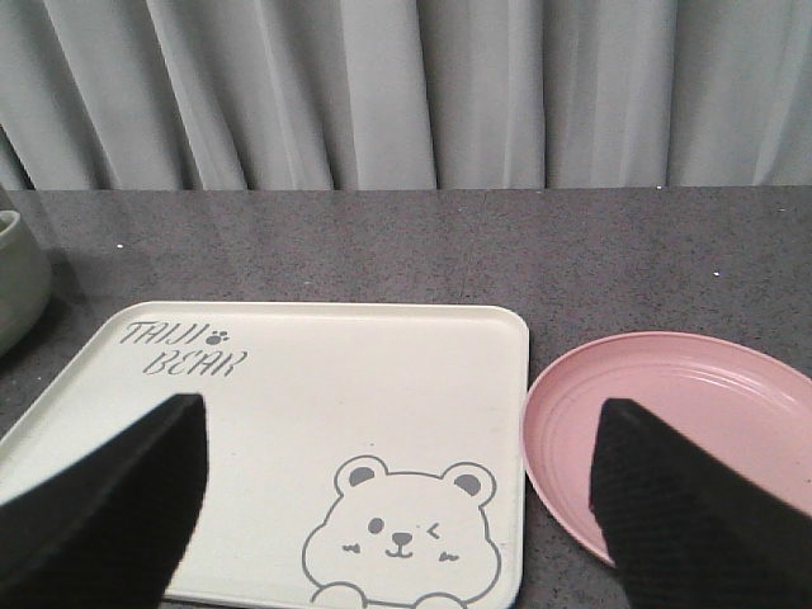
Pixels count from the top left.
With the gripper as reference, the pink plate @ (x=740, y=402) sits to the right.
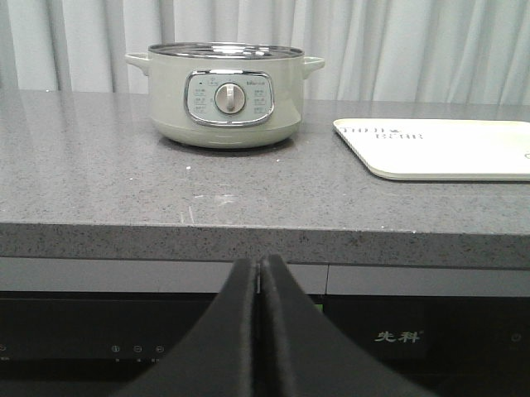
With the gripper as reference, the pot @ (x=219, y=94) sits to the left.
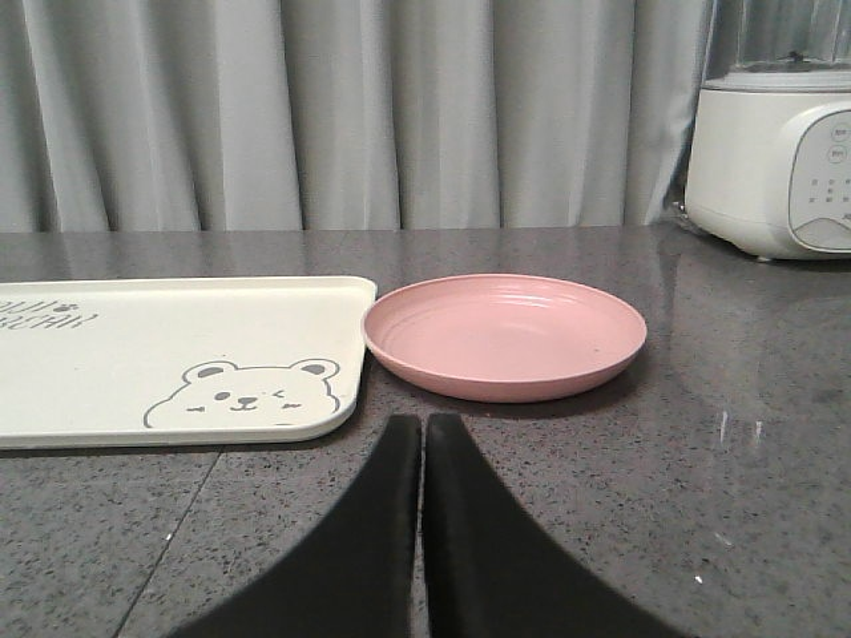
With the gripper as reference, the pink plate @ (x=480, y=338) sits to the right.
